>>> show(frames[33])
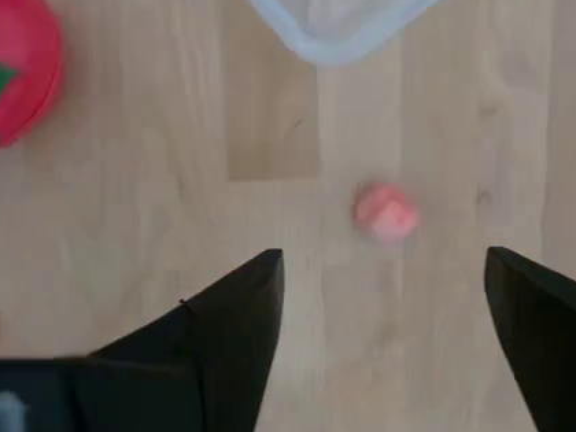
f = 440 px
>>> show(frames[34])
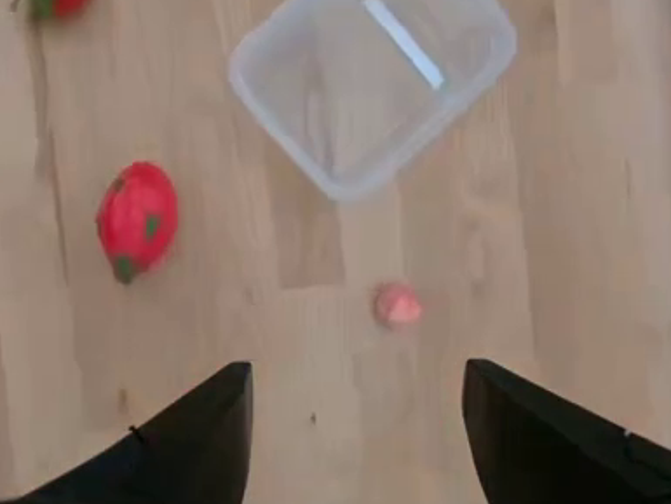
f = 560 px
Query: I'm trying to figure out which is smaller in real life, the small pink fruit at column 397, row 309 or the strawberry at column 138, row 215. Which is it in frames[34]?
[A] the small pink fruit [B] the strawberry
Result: [A] the small pink fruit
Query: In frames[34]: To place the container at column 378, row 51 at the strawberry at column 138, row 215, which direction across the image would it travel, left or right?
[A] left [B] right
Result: [A] left
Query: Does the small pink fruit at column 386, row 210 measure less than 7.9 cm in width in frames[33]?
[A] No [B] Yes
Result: [B] Yes
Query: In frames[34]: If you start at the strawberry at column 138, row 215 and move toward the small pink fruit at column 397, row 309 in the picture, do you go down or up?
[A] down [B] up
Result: [A] down
